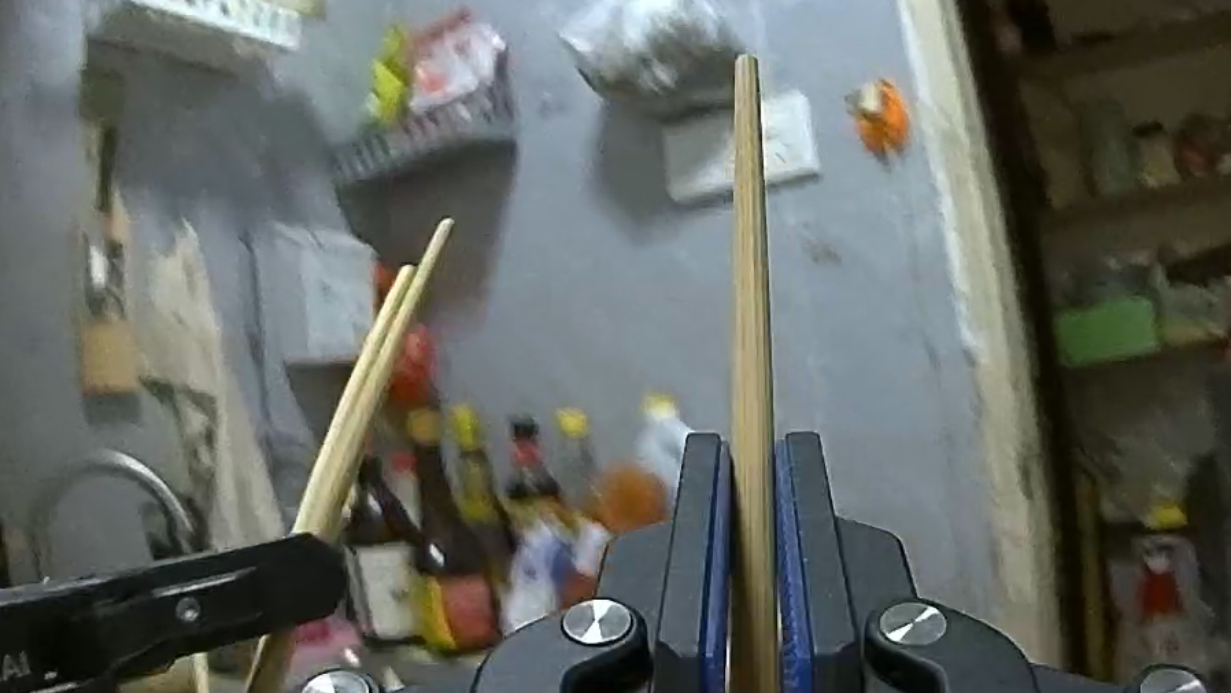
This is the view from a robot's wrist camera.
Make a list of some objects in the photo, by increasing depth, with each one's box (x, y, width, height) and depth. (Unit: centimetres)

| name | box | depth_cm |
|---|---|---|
| white wall socket | [663, 91, 157, 113] | 92.0 |
| white plastic bag | [407, 10, 97, 104] | 100.5 |
| green plastic box | [1054, 295, 106, 71] | 175.6 |

